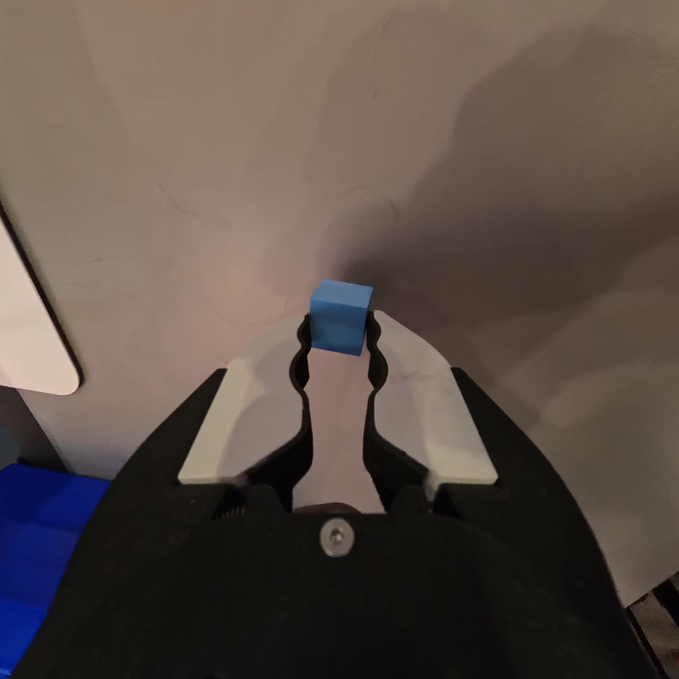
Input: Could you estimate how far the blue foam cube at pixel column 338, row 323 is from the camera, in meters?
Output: 0.124
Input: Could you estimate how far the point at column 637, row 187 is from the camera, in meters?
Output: 0.119
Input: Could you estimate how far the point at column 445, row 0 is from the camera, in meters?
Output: 0.102
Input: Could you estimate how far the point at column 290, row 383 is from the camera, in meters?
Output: 0.086
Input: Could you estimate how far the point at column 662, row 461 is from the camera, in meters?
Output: 0.184
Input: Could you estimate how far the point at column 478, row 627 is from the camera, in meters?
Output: 0.040
